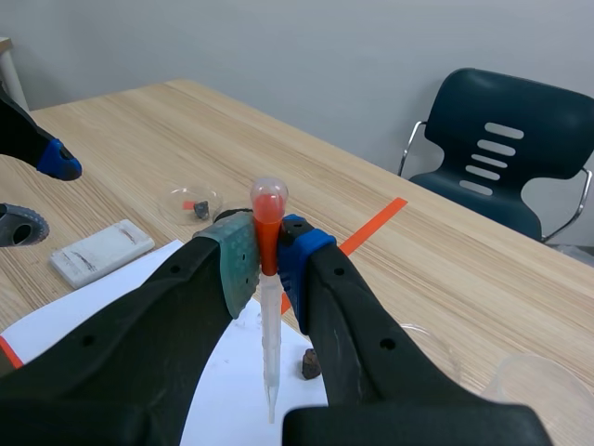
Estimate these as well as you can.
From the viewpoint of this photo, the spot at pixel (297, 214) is 0.557 metres away.
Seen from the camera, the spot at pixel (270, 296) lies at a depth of 0.135 metres.
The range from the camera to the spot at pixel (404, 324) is 0.418 metres.
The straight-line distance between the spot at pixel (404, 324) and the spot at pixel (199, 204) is 0.314 metres.
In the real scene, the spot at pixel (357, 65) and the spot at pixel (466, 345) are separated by 0.956 metres, point to point.
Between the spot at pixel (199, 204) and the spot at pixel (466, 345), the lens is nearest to the spot at pixel (466, 345).
